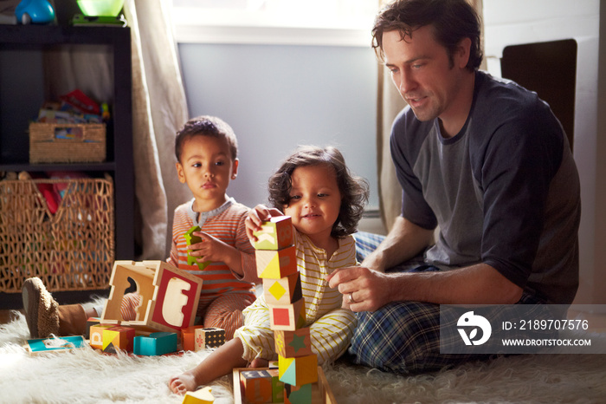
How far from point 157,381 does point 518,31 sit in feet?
5.97

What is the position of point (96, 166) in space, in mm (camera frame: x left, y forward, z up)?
(713, 1935, 124)

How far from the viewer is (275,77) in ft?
7.89

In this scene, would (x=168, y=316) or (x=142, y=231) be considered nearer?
(x=168, y=316)

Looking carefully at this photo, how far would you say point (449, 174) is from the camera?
4.63 ft

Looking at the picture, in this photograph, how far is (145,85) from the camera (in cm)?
208

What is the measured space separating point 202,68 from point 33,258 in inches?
39.1

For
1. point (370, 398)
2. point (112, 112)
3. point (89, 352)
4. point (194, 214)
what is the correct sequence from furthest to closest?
point (112, 112), point (194, 214), point (89, 352), point (370, 398)

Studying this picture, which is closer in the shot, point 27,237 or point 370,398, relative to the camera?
point 370,398

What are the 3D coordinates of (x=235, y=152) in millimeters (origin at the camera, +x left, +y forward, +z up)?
(211, 1760, 156)

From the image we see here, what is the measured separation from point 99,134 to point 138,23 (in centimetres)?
49

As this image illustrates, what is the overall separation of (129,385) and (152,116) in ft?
4.28

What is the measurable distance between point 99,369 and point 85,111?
1156mm

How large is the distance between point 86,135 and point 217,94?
60cm

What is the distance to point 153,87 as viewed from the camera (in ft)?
7.23

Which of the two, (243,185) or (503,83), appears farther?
(243,185)

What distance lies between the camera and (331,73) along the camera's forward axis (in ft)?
8.06

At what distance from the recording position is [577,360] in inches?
51.0

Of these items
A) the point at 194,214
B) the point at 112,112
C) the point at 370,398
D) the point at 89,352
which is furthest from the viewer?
the point at 112,112

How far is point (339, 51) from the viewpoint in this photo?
2.45m

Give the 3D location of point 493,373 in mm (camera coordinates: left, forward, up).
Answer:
(-407, 1194, -364)

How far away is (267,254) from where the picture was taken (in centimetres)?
95

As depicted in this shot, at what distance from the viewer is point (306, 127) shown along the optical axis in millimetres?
2469
